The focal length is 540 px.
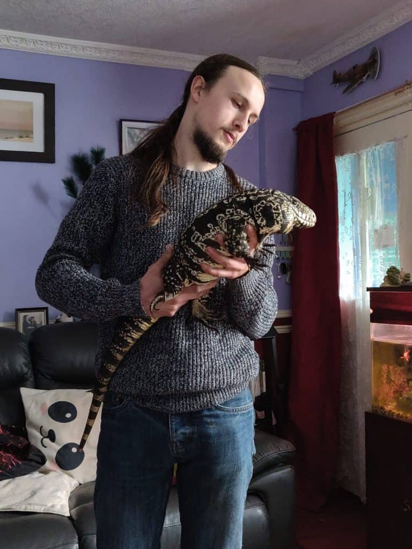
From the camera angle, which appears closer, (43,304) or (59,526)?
(59,526)

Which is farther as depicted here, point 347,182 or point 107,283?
point 347,182

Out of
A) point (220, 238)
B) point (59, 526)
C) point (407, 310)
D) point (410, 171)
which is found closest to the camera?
point (220, 238)

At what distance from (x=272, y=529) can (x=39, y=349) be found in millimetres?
1426

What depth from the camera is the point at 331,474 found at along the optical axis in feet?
11.2

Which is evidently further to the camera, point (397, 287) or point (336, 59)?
point (336, 59)

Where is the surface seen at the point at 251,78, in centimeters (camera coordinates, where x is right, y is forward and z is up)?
(10, 116, 42)

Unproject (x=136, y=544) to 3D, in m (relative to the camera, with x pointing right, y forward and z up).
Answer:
(-0.14, 1.06, -0.53)

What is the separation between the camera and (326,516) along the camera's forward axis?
3.24 m

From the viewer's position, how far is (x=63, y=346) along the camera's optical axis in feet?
9.12

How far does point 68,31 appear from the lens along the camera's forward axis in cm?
327

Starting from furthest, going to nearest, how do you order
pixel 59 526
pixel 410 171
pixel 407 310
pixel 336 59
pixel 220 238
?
pixel 336 59 > pixel 410 171 > pixel 407 310 > pixel 59 526 > pixel 220 238

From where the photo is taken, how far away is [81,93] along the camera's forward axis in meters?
3.52

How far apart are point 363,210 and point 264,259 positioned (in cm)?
228

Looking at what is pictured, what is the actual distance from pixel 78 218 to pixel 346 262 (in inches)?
103

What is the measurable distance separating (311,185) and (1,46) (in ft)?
6.96

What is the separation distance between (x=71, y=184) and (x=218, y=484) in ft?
8.74

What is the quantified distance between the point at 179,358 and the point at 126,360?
0.12 m

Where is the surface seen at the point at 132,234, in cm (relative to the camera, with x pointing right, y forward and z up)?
(-15, 111, 8)

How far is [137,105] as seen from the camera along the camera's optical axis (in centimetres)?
365

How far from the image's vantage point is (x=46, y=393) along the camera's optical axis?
2.63 m

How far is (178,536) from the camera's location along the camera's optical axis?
212 centimetres

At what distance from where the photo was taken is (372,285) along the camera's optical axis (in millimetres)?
3264
